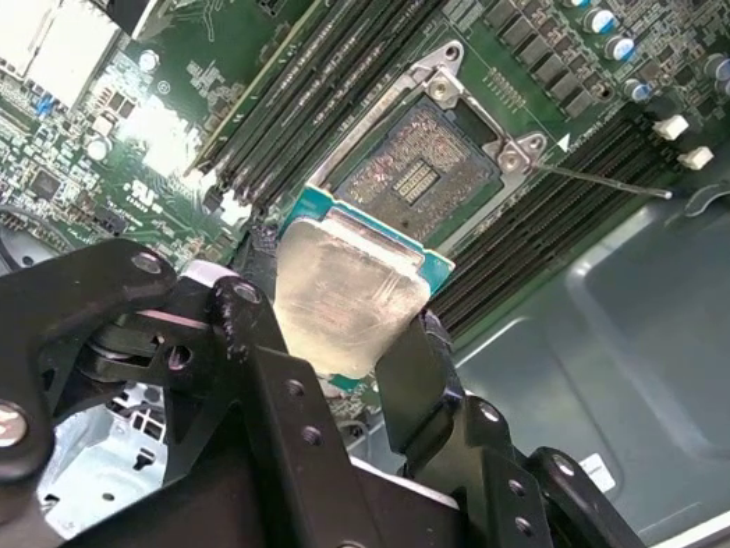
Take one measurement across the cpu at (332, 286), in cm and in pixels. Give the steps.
True size ≈ 4.1 cm
Endpoints: (276, 253), (403, 328)
Apparent size = √((403 - 276)² + (328 - 253)²) = 147 px
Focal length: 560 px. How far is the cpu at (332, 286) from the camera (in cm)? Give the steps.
Depth = focal length · true size / apparent size = 560 · 4.1 / 147 = 15.6 cm
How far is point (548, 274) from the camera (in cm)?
28.0
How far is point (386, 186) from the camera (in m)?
0.253
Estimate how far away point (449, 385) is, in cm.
12.7
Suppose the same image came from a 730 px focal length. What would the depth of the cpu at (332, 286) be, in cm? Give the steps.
Depth = focal length · true size / apparent size = 730 · 4.1 / 147 = 20.4 cm
